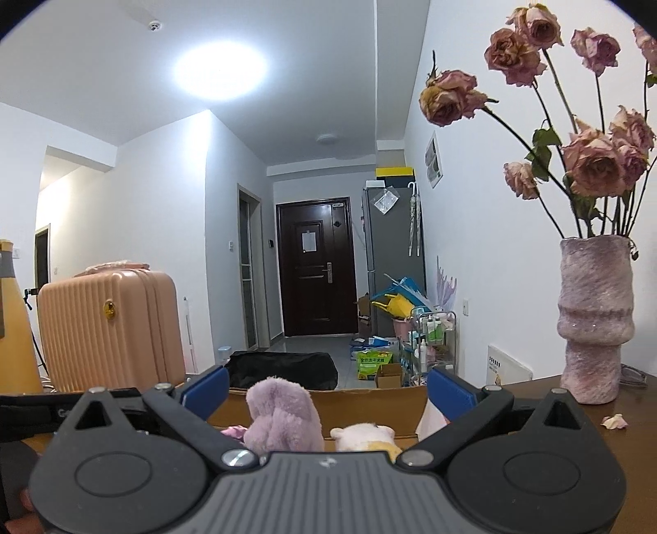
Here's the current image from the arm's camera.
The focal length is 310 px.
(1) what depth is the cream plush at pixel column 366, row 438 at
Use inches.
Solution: around 10.0 in
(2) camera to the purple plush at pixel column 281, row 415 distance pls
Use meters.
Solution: around 0.183 m
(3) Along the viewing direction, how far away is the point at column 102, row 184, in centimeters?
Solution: around 267.3 cm
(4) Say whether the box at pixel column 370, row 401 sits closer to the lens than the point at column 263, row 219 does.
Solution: yep
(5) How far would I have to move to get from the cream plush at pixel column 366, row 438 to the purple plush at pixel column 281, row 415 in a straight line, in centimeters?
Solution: around 10.9 cm
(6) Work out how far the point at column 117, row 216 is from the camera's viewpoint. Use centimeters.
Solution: around 265.2 cm
